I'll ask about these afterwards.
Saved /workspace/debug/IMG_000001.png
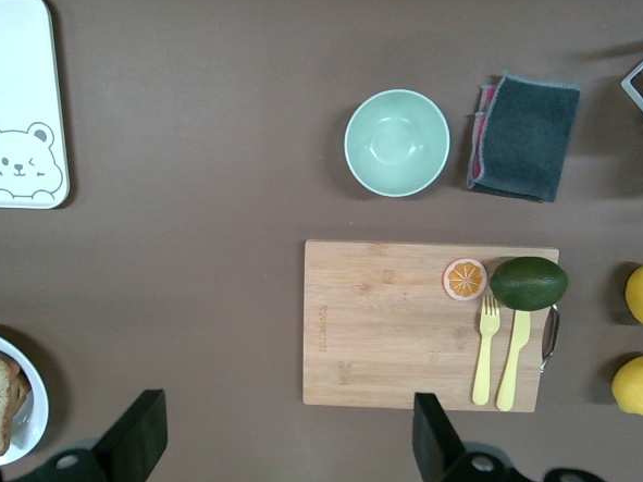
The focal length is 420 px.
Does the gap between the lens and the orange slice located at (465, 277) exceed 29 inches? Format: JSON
{"result": false}

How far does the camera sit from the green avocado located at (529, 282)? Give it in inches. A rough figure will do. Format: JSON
{"result_in": 19}

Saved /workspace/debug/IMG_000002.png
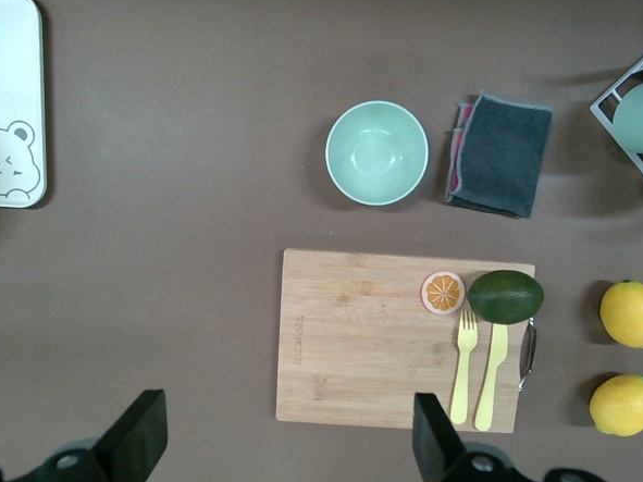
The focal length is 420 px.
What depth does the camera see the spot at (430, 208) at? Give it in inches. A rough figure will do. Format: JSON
{"result_in": 22}

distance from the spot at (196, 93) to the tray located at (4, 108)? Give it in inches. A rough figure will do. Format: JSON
{"result_in": 10}

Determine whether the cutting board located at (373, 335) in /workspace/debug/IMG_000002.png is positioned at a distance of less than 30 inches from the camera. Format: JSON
{"result": true}

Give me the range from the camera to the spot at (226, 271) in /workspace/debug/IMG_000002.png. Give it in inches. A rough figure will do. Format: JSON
{"result_in": 22}

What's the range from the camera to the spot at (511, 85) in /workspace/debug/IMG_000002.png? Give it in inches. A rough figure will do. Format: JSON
{"result_in": 21}

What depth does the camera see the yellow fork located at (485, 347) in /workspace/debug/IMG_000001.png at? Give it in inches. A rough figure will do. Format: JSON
{"result_in": 22}

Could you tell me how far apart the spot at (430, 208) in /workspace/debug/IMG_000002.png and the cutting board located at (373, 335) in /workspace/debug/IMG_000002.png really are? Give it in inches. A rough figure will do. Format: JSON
{"result_in": 7}

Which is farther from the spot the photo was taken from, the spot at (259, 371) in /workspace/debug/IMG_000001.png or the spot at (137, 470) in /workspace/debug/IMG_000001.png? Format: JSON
{"result": "spot at (259, 371) in /workspace/debug/IMG_000001.png"}

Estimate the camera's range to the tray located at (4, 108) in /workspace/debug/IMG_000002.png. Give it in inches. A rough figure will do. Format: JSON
{"result_in": 21}

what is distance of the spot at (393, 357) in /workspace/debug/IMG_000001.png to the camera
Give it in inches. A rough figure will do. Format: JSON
{"result_in": 23}

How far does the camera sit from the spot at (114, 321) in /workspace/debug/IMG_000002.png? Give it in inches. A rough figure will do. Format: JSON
{"result_in": 23}

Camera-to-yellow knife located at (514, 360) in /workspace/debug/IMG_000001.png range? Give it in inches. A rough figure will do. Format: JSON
{"result_in": 22}

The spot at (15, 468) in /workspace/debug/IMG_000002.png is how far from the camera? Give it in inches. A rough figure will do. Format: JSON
{"result_in": 23}

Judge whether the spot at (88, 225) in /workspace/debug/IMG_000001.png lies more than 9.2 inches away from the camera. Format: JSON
{"result": true}

